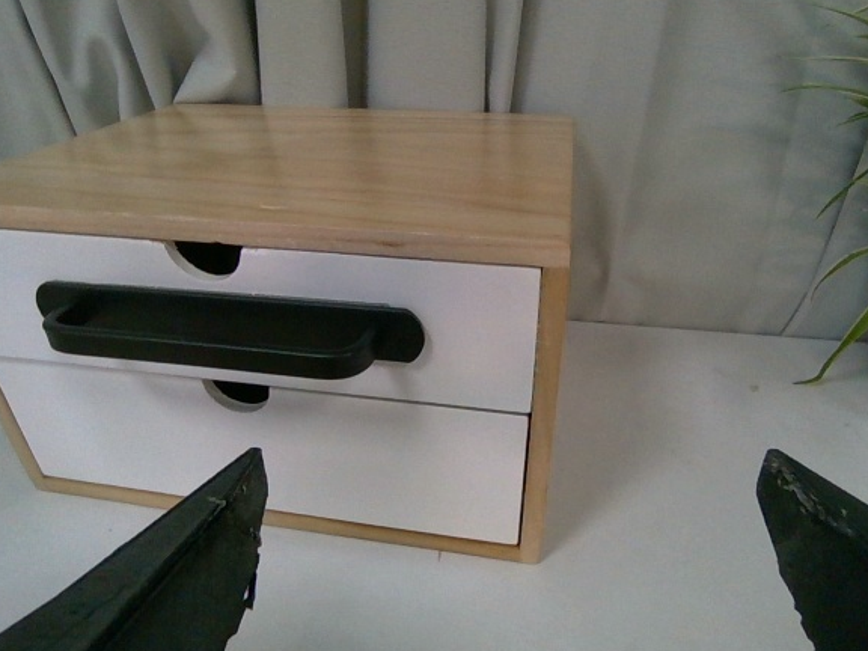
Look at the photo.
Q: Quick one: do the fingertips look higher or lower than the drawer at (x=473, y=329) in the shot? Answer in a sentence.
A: The fingertips are lower in the shot.
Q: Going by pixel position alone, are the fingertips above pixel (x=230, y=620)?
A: Yes.
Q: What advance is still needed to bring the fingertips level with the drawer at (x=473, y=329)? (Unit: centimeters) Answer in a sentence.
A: Looking down the gripper's axis, the fingertips are behind the drawer by 16 centimetres.
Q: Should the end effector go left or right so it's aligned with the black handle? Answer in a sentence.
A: Relative to the end effector, the black handle falls on the left.
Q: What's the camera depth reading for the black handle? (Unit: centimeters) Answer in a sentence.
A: The image puts the black handle at a depth of 29 centimetres.
